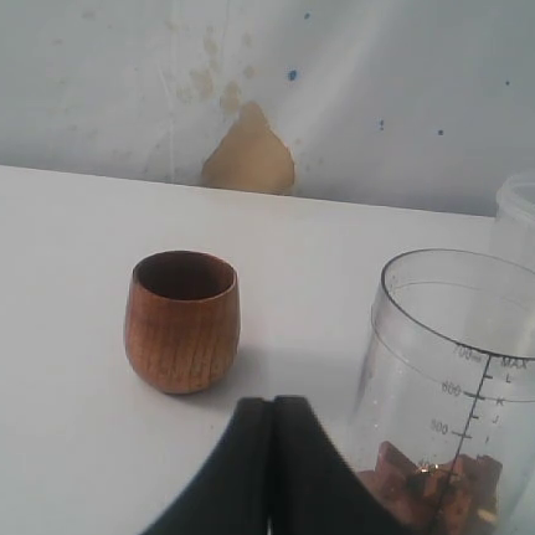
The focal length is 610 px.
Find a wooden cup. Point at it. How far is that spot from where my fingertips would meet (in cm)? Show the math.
Where the fingertips would meet: at (272, 431), depth ≈ 12.0 cm
Wooden cup: at (183, 307), depth ≈ 34.2 cm
Ahead = object depth − fingertip depth = 34.2 − 12.0 = 22.2 cm
Right of the fingertips ≈ -4.7 cm
Down from the fingertips ≈ -1.0 cm
Distance = √(ahead² + right² + down²) = √(22.2² + (-4.7)² + (-1.0)²) = 22.7 cm
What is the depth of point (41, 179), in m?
0.696
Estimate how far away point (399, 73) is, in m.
0.695
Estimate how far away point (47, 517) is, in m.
0.299
